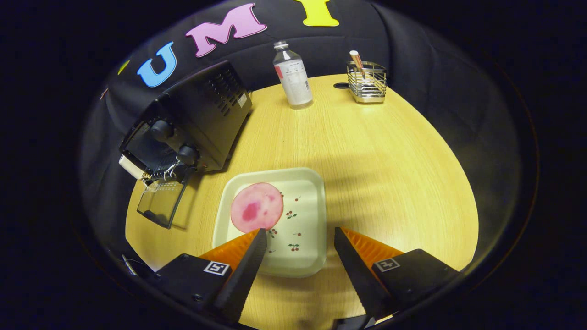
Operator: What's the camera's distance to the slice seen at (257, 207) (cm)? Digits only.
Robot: 19.9
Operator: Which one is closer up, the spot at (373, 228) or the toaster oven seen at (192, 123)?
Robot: spot at (373, 228)
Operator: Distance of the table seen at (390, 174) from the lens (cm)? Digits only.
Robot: 17.9
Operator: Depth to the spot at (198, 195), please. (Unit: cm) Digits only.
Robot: 24.4
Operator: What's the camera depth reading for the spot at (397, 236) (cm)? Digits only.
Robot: 12.6
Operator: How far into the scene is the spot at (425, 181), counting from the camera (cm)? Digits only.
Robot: 15.4
